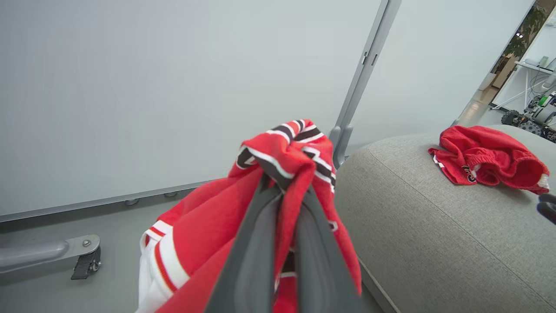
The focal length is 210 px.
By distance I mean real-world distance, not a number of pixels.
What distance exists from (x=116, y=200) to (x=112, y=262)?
0.490ft

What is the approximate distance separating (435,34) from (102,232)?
120.8 cm

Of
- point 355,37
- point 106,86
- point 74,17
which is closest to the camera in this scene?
point 74,17

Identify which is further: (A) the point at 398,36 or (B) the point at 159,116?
(A) the point at 398,36

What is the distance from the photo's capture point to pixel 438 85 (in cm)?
94.2

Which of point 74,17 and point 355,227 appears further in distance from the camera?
point 355,227

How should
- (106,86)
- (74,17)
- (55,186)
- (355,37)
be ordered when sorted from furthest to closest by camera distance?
1. (355,37)
2. (55,186)
3. (106,86)
4. (74,17)

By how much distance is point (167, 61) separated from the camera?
413 mm

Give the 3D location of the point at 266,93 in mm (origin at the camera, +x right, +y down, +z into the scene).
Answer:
(-32, -149, 562)

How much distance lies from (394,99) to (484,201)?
1.903ft

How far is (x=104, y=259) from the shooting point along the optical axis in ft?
1.555

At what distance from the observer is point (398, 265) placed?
39.7 cm

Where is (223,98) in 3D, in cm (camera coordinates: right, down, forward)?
(-13.4, -12.4, 51.4)

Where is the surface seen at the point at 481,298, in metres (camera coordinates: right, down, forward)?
(0.297, 0.219, 0.290)

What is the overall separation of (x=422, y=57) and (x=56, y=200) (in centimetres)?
119.2

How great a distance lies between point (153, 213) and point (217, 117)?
13.32 inches

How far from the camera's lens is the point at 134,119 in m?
0.448

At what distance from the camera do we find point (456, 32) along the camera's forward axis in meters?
0.781

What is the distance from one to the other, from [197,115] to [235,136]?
123 millimetres

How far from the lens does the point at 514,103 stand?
2783mm

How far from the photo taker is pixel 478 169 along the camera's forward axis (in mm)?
394

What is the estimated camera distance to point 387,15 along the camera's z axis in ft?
1.989

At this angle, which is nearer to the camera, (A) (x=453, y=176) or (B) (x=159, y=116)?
(A) (x=453, y=176)
